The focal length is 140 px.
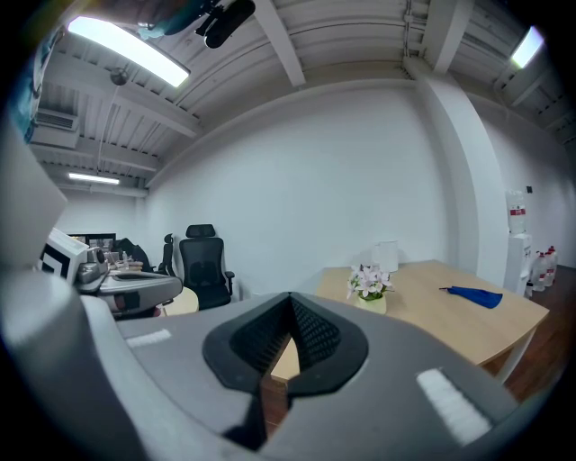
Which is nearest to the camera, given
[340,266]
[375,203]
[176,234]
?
[375,203]

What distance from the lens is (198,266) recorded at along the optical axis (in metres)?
1.355

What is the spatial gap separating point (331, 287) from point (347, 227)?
0.517 metres

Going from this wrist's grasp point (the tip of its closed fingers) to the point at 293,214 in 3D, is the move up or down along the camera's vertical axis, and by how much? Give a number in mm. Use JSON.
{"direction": "up", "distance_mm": 179}

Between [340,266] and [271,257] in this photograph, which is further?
[271,257]

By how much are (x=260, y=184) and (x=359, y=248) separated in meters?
1.120

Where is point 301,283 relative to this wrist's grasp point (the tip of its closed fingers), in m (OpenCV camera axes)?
(0.099, 0.472, 1.135)

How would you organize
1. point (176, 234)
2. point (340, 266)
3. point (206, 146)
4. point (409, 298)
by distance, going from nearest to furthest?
1. point (409, 298)
2. point (340, 266)
3. point (206, 146)
4. point (176, 234)

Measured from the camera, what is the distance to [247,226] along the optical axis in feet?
4.650

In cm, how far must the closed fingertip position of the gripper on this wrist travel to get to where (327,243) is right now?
108.9

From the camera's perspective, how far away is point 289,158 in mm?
1225

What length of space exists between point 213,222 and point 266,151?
1.087 meters

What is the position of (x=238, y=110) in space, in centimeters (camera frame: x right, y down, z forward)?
(-65.4, -147.3, 131.0)

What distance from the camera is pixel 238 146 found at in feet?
4.693

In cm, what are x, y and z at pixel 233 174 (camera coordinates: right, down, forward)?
(-68.2, -63.9, 146.6)

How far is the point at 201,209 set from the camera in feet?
5.552

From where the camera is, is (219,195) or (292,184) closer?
(292,184)

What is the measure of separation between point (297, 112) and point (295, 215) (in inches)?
43.11

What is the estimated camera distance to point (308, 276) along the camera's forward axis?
47.83 inches

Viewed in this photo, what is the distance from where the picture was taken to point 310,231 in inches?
46.97

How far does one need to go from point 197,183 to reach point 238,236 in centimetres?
111.4

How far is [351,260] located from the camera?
1080mm

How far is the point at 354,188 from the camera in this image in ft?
3.429

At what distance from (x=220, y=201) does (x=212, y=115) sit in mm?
1342

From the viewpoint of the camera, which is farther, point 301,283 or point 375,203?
point 301,283

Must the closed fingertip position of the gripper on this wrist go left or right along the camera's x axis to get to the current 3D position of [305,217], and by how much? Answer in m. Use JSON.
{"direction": "right", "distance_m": 0.133}

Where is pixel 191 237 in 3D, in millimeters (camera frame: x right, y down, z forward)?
(-1192, 106, 1399)
